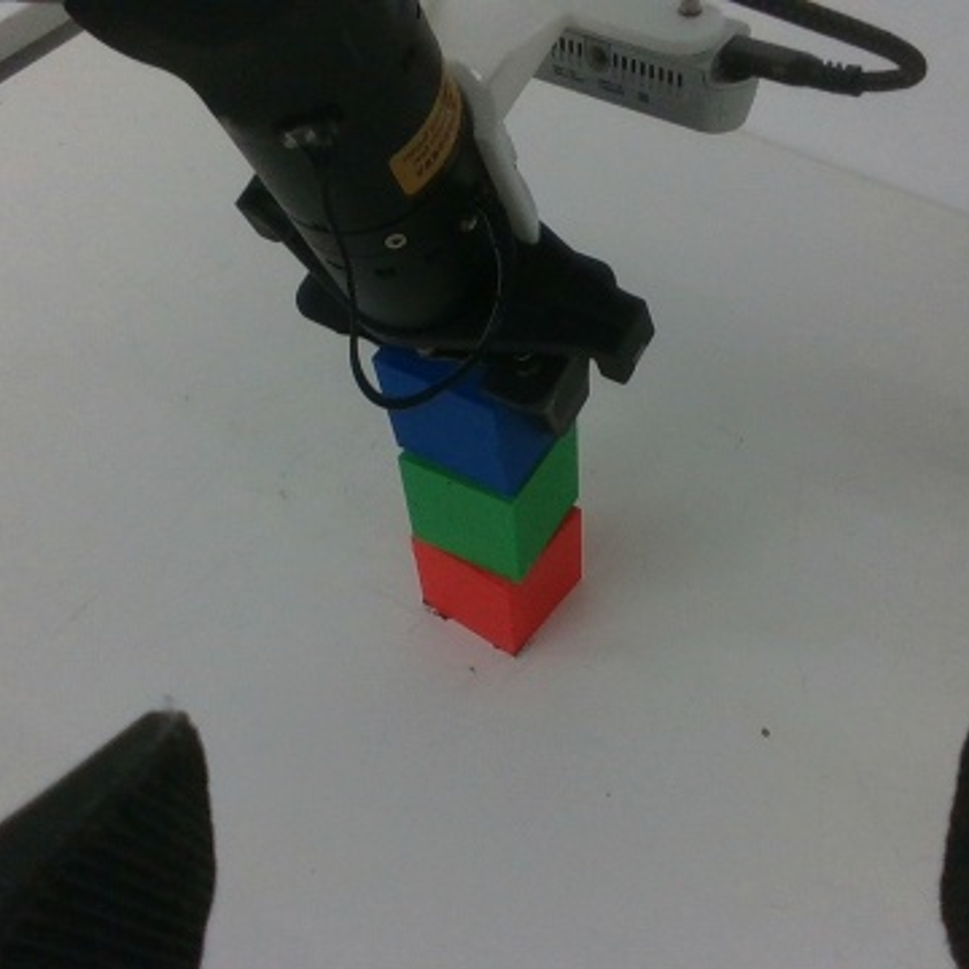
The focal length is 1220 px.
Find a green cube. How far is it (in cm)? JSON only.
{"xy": [491, 526], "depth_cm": 45.8}
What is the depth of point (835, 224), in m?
0.670
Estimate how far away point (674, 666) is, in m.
0.508
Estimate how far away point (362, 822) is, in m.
0.475
